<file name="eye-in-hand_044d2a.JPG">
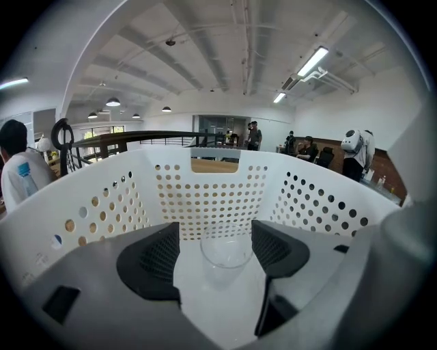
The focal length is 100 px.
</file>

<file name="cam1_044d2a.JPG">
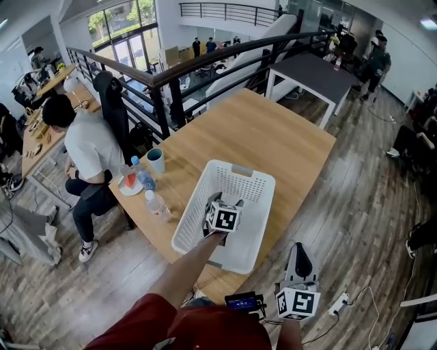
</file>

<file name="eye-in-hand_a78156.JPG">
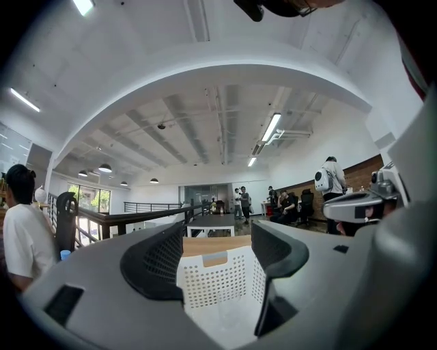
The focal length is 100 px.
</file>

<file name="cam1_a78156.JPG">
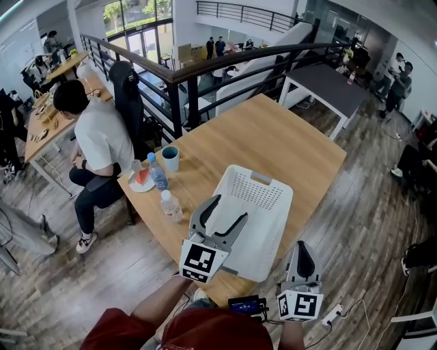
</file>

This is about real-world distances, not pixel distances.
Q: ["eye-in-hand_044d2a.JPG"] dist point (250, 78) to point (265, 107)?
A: 2.14 m.
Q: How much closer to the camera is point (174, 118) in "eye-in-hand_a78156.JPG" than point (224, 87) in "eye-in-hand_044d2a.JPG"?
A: 1.71 m.
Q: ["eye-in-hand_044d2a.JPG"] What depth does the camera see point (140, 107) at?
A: 5.57 m.
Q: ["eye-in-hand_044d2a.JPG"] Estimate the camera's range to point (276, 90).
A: 3.70 m.
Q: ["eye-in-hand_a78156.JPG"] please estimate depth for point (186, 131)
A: 3.51 m.
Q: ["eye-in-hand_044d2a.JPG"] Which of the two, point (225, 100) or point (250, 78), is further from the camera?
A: Point (225, 100).
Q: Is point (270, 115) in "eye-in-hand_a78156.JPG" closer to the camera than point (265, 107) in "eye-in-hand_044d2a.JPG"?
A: Yes.
